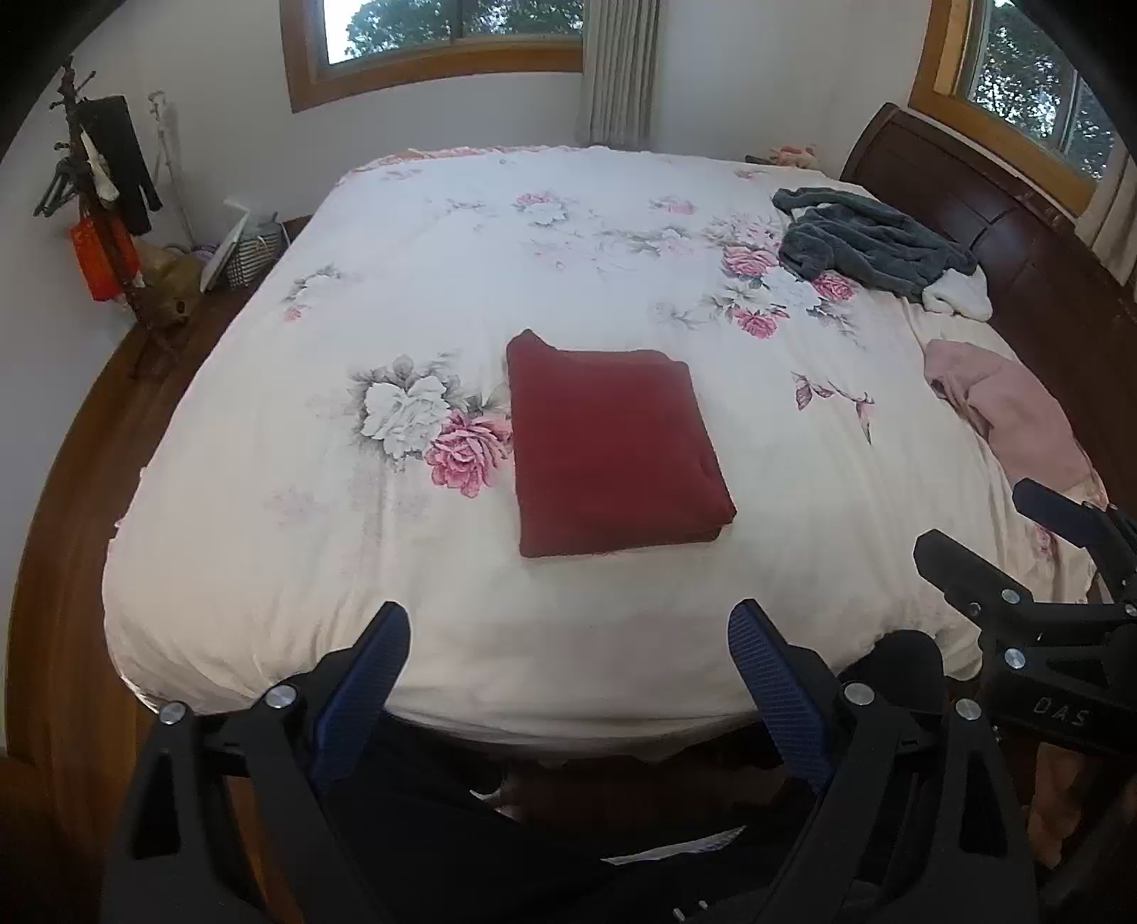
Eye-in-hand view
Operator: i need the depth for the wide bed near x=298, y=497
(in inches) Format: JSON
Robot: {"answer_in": 18.4}
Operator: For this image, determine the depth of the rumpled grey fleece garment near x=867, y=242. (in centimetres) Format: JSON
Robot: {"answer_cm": 77.8}
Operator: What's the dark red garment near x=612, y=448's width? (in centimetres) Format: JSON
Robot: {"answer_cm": 23.5}
